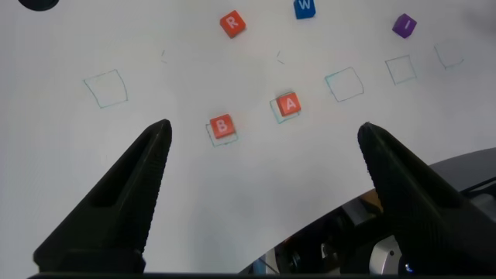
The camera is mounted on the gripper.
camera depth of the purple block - 17 inches
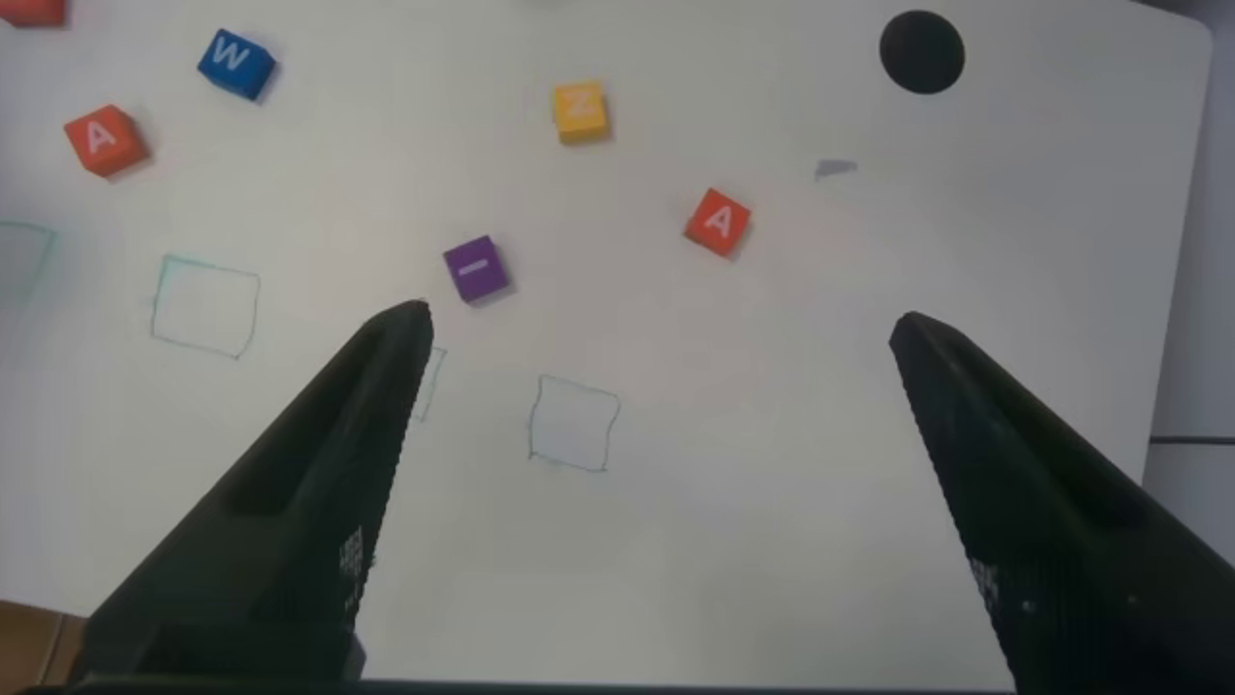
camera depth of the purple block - 14 inches
